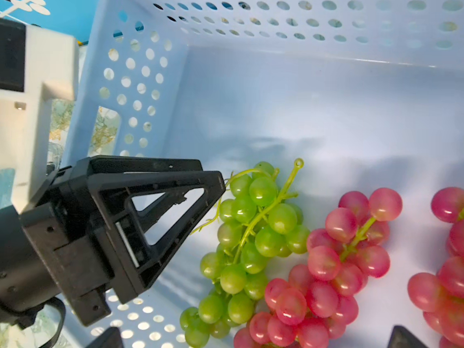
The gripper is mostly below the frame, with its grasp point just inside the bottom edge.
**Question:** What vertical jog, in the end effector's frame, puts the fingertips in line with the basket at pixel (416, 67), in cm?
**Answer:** 7.3 up

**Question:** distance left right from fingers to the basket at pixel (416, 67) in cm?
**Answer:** 10.2 right

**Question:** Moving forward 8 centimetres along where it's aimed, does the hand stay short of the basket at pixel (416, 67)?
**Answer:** Yes.

